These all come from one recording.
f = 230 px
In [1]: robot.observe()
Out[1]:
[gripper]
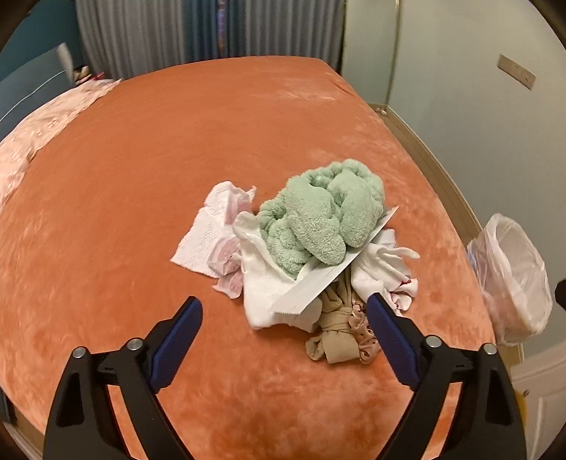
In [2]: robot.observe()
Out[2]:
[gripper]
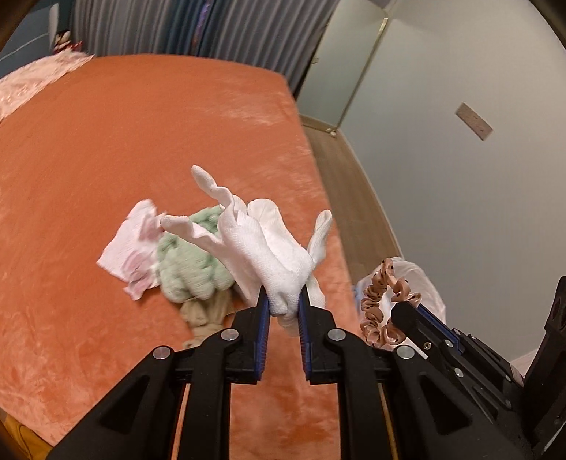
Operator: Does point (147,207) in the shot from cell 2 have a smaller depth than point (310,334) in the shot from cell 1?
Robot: no
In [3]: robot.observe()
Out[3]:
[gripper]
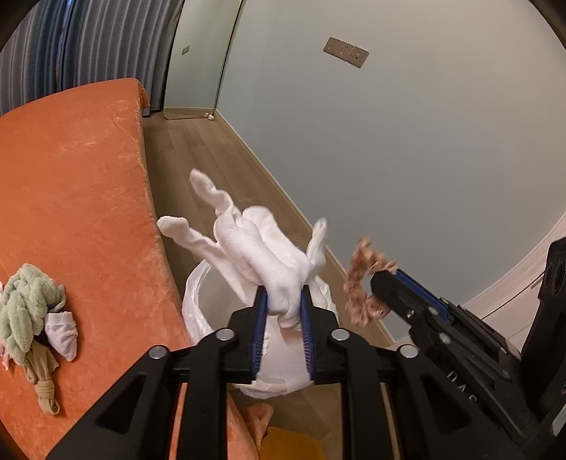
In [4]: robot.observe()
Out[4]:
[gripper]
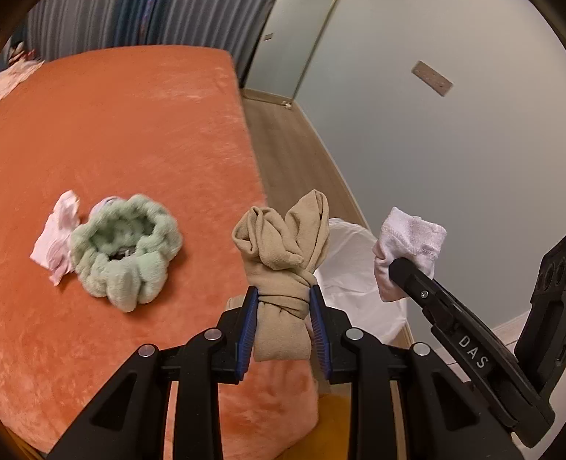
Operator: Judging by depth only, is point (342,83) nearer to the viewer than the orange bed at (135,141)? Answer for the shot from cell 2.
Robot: no
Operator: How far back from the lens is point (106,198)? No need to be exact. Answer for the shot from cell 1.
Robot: around 13 inches
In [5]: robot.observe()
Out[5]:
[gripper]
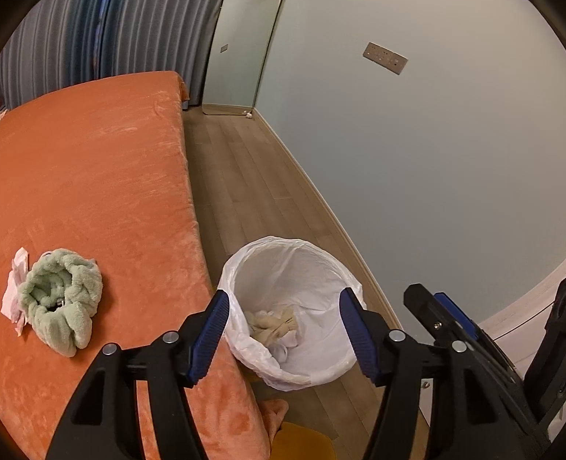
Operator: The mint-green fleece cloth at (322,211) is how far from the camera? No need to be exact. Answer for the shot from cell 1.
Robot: around 7 inches
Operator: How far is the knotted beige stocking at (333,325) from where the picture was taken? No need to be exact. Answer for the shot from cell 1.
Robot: around 7 inches
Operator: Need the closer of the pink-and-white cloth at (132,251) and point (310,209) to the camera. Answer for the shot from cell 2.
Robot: the pink-and-white cloth at (132,251)
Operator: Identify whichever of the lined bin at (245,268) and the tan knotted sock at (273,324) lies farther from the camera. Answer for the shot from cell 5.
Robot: the tan knotted sock
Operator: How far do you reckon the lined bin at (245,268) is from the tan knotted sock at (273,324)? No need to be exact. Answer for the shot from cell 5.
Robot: around 6 inches
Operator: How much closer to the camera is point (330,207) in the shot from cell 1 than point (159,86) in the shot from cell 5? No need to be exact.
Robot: 24 inches
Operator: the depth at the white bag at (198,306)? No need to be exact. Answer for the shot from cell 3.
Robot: around 11 inches
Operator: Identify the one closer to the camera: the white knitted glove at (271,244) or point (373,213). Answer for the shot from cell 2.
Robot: the white knitted glove at (271,244)
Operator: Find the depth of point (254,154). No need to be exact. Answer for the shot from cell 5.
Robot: around 59 inches
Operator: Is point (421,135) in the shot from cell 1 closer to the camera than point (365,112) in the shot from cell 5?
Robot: no
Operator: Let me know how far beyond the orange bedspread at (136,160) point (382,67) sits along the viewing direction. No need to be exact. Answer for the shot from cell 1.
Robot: around 42 inches
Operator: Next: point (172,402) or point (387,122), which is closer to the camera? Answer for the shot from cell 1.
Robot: point (172,402)
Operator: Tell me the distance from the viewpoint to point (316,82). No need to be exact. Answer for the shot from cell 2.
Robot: around 66 inches
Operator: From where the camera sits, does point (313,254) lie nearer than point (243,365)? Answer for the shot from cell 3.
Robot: no
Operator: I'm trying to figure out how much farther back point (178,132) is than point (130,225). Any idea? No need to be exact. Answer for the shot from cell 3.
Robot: around 44 inches
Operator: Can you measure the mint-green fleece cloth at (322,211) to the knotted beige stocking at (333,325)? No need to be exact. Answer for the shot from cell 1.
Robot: around 4 inches
